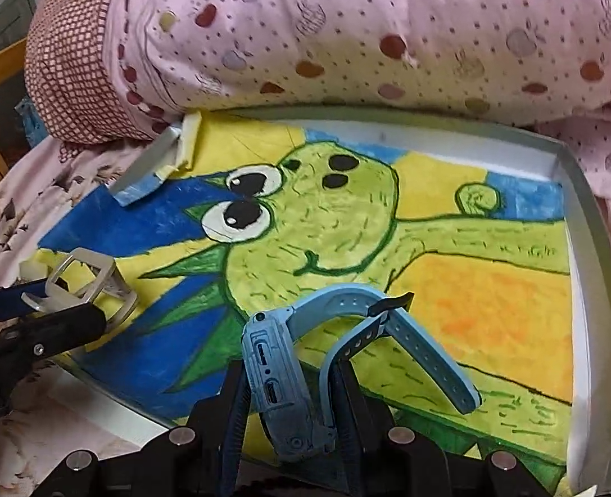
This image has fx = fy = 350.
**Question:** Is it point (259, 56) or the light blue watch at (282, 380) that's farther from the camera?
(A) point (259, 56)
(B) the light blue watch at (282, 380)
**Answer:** A

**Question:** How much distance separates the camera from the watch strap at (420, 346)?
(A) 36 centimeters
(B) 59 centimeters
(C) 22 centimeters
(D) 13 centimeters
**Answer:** D

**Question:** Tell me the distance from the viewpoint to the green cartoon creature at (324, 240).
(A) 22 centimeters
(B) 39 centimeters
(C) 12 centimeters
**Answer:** A

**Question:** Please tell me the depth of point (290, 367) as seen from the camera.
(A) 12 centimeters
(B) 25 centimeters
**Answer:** A

